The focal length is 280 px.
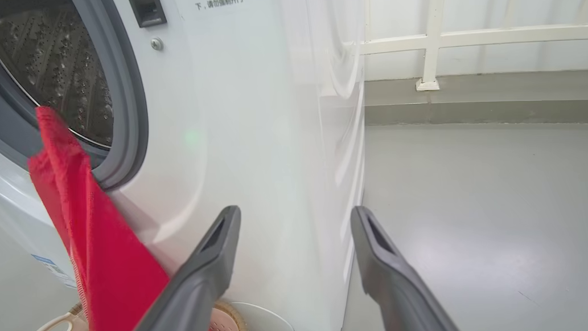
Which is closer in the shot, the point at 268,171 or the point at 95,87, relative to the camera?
the point at 268,171

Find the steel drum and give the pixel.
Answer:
(48, 61)

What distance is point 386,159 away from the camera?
0.829m

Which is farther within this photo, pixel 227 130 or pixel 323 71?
pixel 323 71

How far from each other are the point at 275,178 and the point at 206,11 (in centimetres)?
11.4

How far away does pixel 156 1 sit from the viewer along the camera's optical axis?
0.596ft

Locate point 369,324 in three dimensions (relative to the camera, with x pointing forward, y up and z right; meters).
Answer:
(0.425, -0.254, 0.121)

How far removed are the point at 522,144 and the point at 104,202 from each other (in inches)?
38.27

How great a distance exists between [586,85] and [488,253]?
765 millimetres

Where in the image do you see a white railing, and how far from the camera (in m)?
(492, 35), 0.884 m

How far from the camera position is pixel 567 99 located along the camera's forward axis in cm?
80.6

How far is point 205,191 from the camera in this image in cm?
24.3

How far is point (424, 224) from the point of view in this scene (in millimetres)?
592

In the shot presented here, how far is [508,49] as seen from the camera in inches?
38.36

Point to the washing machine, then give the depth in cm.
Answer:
(241,106), 18.6 cm

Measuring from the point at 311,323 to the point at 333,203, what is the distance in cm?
16.0

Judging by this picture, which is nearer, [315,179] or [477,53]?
[315,179]

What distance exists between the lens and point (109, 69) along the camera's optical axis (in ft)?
0.711

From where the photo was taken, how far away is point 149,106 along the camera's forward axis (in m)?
0.233

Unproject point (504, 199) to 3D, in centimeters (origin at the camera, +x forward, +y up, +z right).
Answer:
(61.8, -7.6, 46.8)
